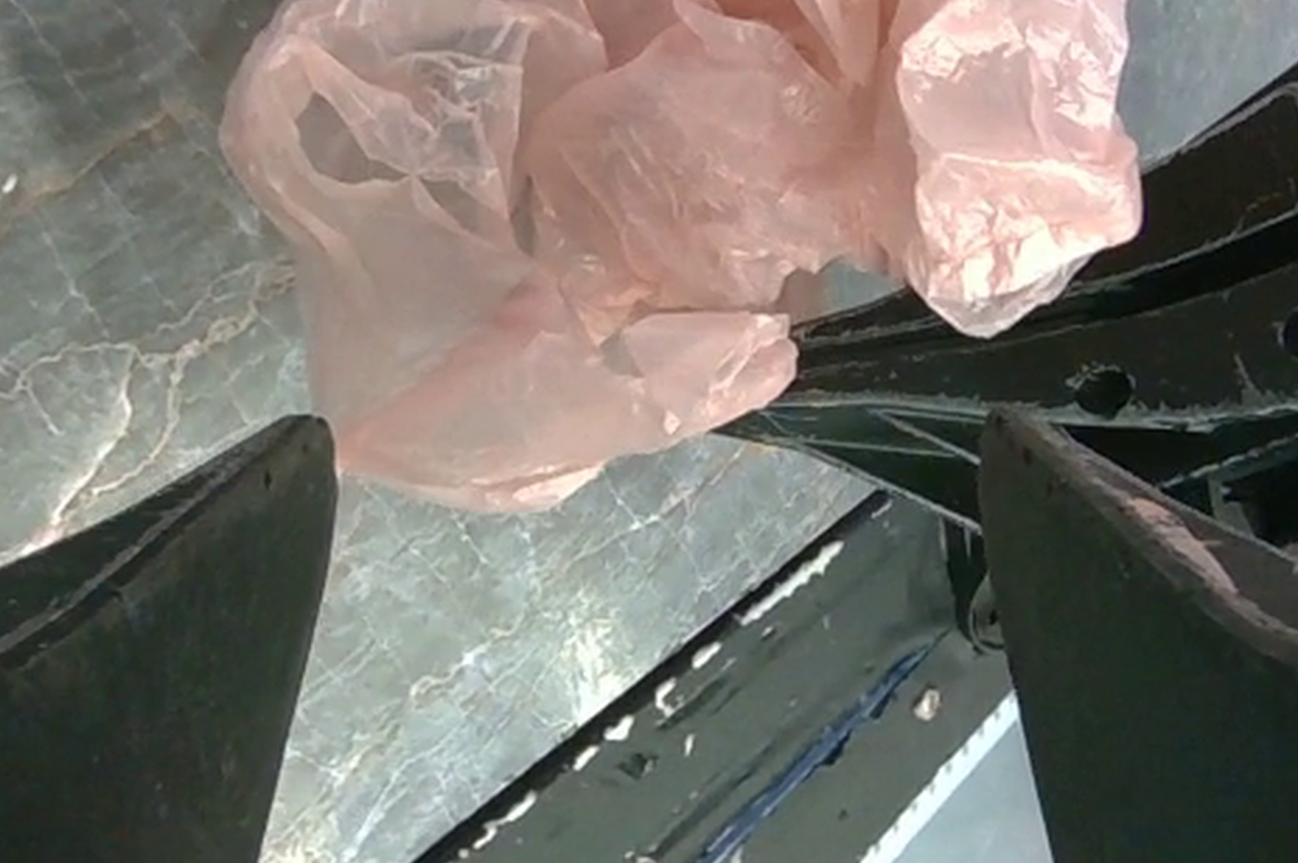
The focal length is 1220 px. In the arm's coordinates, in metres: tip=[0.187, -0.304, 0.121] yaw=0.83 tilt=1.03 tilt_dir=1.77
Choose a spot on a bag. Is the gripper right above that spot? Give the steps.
Bag: at (688, 93)
Spot straight below the gripper: (458, 399)
Offset right in the image ~ 0.021 m
Offset up in the image ~ 0.044 m
Image right, in the arm's axes = (cos(yaw), sin(yaw)) = (cos(0.83), sin(0.83)) = (0.675, 0.738)
Image up, in the arm's axes = (-sin(yaw), cos(yaw)) = (-0.738, 0.675)
Move = offset right * image right + offset up * image up = 0.021 * (0.675, 0.738) + 0.044 * (-0.738, 0.675) = (-0.018, 0.045) m
Goal = tip + move = (0.187, -0.304) + (-0.018, 0.045) = (0.169, -0.259) m
Distance to move = sqrt((-0.018)**2 + 0.045**2) = 0.048 m
Lined up (within 0.02 m)? 0.048 >= 0.02, so no
